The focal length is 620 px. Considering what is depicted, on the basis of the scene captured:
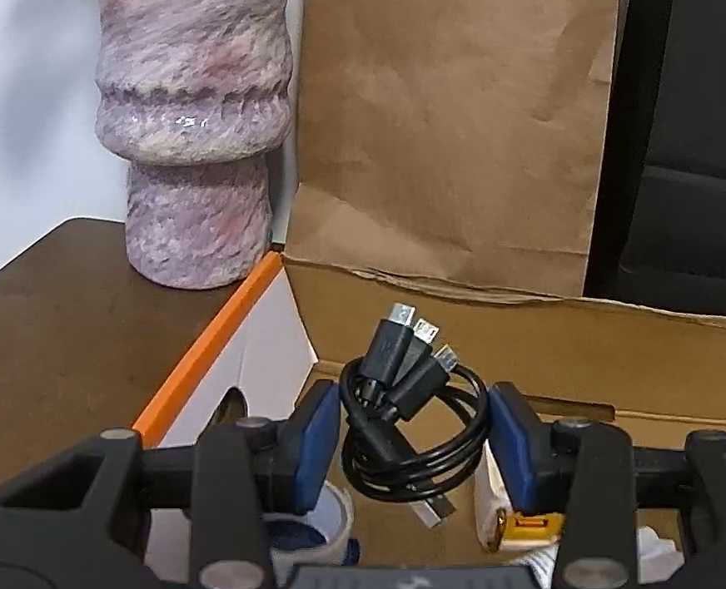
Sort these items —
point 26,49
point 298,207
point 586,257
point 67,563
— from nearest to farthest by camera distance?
point 67,563
point 586,257
point 298,207
point 26,49

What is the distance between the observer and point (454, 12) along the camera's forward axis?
1.152ft

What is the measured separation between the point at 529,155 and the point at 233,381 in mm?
230

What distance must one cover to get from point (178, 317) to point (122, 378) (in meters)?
0.070

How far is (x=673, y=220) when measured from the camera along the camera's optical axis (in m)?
0.331

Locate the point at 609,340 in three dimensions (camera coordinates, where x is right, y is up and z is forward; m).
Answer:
(0.128, -0.026, 0.306)

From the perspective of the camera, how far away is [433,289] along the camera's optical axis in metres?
0.313

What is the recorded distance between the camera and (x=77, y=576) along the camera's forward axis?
0.059 meters

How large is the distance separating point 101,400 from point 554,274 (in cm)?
28.9

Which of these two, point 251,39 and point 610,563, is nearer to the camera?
point 610,563

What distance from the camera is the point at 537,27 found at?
34.2 centimetres

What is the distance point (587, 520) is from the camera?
0.072 meters

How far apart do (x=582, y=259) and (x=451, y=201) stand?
9.5 cm

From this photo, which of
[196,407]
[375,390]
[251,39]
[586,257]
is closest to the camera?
[375,390]

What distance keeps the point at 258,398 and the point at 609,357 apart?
0.595 feet

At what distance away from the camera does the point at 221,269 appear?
0.419 meters

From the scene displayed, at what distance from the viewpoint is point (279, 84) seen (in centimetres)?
38.2

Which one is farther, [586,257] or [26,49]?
[26,49]

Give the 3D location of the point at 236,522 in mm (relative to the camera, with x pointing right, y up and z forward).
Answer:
(-16, -29, 74)

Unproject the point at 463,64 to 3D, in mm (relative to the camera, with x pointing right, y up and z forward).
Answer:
(61, 141, 361)

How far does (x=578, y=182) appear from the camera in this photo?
1.225 feet

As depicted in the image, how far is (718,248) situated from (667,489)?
11.70 inches

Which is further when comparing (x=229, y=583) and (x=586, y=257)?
(x=586, y=257)
